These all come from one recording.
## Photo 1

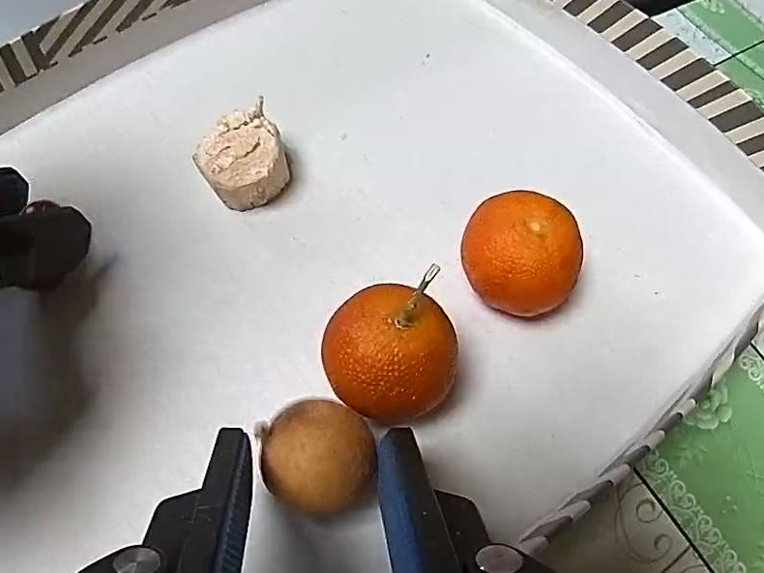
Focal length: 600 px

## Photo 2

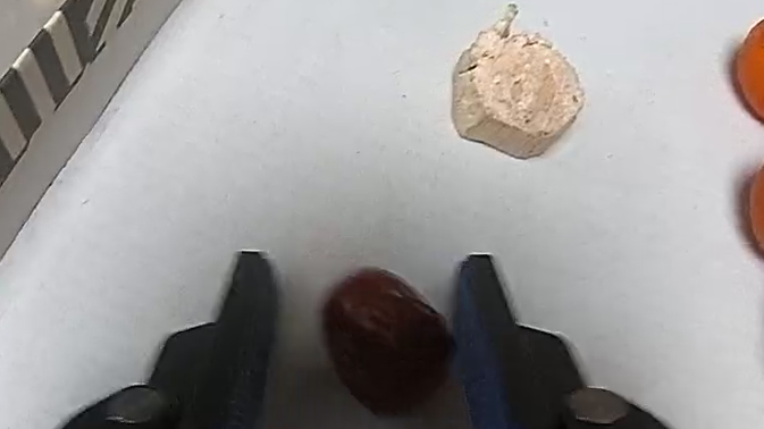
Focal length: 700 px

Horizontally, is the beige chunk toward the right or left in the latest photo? right
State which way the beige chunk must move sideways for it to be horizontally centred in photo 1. right
